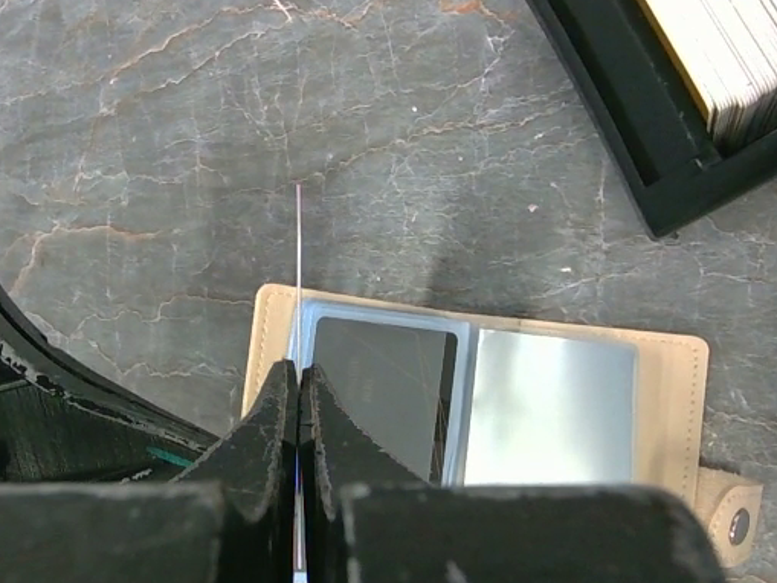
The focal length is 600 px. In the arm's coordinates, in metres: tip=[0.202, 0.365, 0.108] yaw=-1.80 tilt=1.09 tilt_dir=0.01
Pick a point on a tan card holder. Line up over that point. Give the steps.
Tan card holder: pixel (698, 414)
Spot straight below the gripper: (398, 386)
Offset right in the picture ≈ 0.099 m
Offset up in the picture ≈ -0.012 m
Picture right, in the arm's axes = (cos(yaw), sin(yaw)) = (cos(-1.80), sin(-1.80)) = (-0.227, -0.974)
Picture up, in the arm's axes = (-sin(yaw), cos(yaw)) = (0.974, -0.227)
Move = offset right × picture right + offset up × picture up = 0.099 × (-0.227, -0.974) + (-0.012) × (0.974, -0.227) = (-0.034, -0.094) m
Target = tip + move = (0.202, 0.365) + (-0.034, -0.094) = (0.168, 0.271) m
Distance to move = √((-0.034)² + (-0.094)²) = 0.100 m
Lined up already (within 0.02 m)? 0.100 ≥ 0.02, so no
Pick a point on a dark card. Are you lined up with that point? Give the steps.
Dark card: pixel (379, 391)
Spot straight below the gripper: (398, 386)
Offset right in the picture ≈ -0.008 m
Offset up in the picture ≈ -0.002 m
Picture right, in the arm's axes = (cos(yaw), sin(yaw)) = (cos(-1.80), sin(-1.80)) = (-0.227, -0.974)
Picture up, in the arm's axes = (-sin(yaw), cos(yaw)) = (0.974, -0.227)
Move = offset right × picture right + offset up × picture up = -0.008 × (-0.227, -0.974) + (-0.002) × (0.974, -0.227) = (0.000, 0.008) m
Target = tip + move = (0.202, 0.365) + (0.000, 0.008) = (0.202, 0.373) m
Distance to move = √(0.000² + 0.008²) = 0.008 m
Lined up (within 0.02 m)? 0.008 < 0.02, so yes
